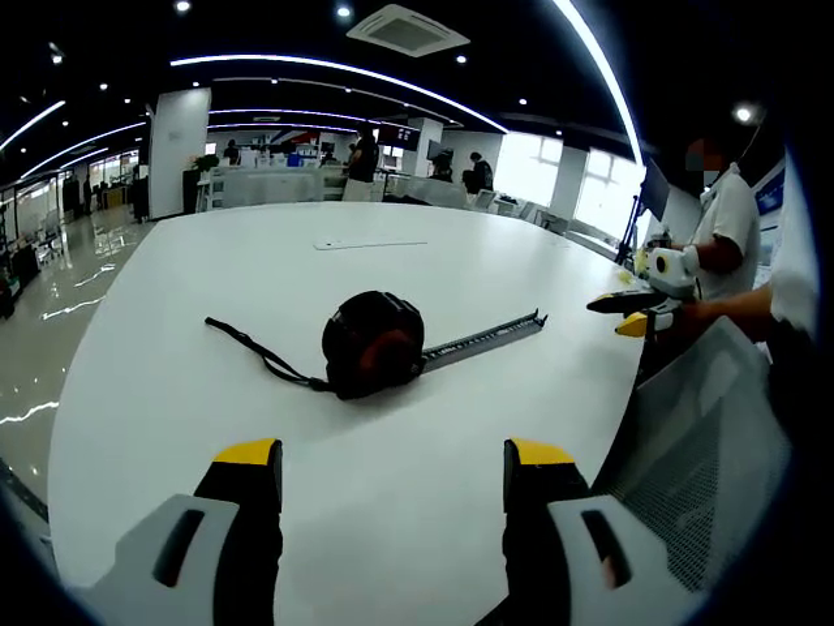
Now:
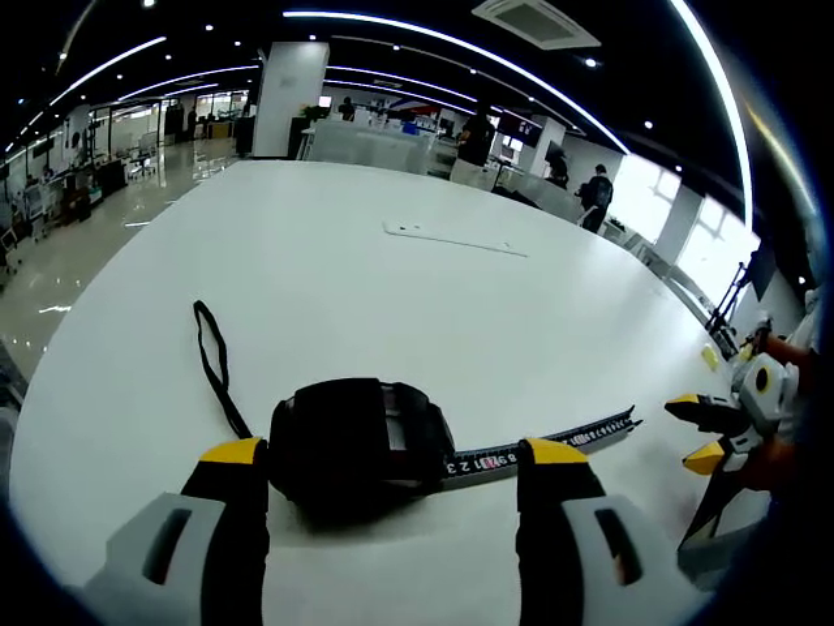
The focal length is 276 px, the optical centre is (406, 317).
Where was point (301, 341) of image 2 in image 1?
[298, 321]
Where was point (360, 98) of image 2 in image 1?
[243, 138]
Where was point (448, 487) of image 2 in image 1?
[430, 369]
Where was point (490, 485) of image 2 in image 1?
[455, 364]
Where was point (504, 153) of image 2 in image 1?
[388, 162]
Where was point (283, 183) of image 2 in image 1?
[215, 230]
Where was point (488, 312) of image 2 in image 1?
[411, 281]
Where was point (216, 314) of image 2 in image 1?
[226, 323]
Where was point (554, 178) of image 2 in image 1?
[438, 174]
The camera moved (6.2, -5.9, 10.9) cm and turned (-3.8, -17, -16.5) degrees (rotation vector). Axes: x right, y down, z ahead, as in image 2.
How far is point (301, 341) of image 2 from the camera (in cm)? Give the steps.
In image 1: (298, 321)
Lens distortion: small
With the camera's turn undone = (298, 321) rotated by (3.8, 17, 16.5) degrees = (389, 285)
Disparity in x = 389 - 301 = 88 px
Pixels from centre = 389 - 406 = -17 px
Depth = (focal length × move right - pixels from centre × move ahead) / disparity = (276 × 6.2 - (-17) × 10.9) / 88 = (1711.2 - (-185.3)) / 88 = 1896.5 / 88 = 21.6 cm
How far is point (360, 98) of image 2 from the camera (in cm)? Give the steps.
In image 1: (243, 138)
Lens distortion: too large to triangulate
Estimated depth ≈ 482.1 cm
